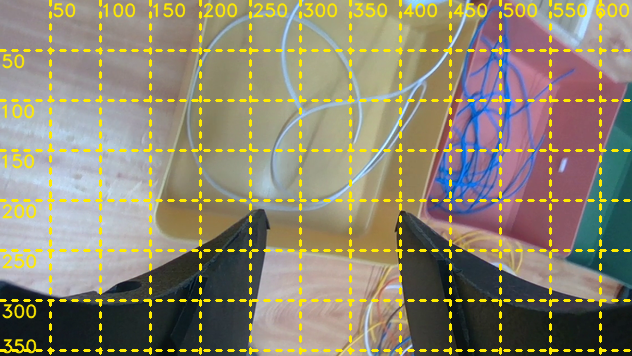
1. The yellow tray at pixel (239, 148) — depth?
10.5 inches
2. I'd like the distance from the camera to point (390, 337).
14.2 inches
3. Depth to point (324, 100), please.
11.3 inches
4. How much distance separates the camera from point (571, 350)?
1.7 inches
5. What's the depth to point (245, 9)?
9.9 inches
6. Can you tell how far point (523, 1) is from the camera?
11.2 inches
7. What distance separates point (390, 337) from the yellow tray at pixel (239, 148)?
9.6 inches
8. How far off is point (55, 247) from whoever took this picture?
9.2 inches
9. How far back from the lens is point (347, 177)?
12.1 inches
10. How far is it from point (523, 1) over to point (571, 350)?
12.8 inches
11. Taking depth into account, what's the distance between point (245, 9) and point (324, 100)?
3.4 inches
